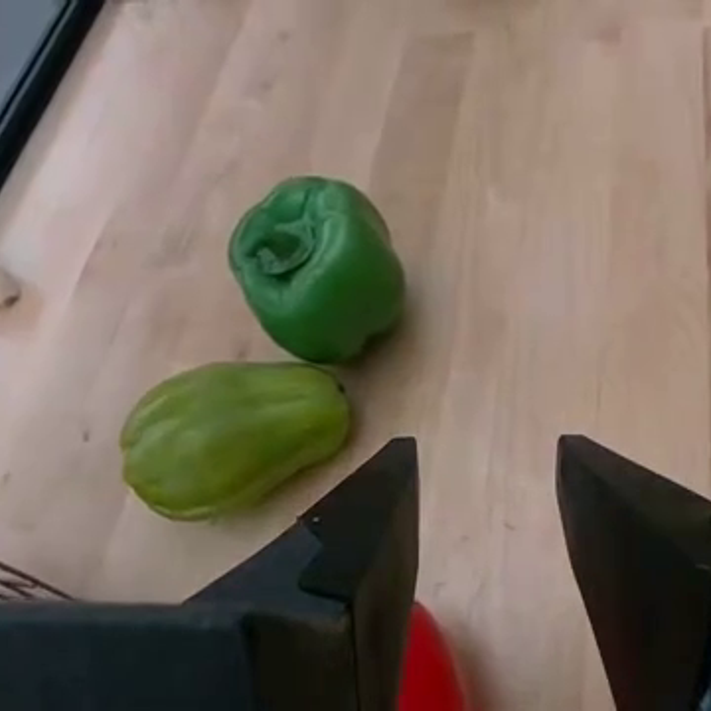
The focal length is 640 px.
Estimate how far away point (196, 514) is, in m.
0.28
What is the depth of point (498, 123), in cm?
38.0
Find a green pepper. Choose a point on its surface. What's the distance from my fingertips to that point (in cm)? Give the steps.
Where the fingertips would meet: pixel (483, 474), depth: about 11.0 cm
Green pepper: pixel (313, 265), depth: about 27.0 cm
Forward = object depth - fingertip depth = 27.0 - 11.0 = 16.0 cm
Right of the fingertips: about -5.7 cm
Down from the fingertips: about -6.0 cm
Total distance = sqrt(forward^2 + right^2 + down^2) = sqrt(16.0^2 + (-5.7)^2 + (-6.0)^2) = 18.0 cm
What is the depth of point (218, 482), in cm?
27.5
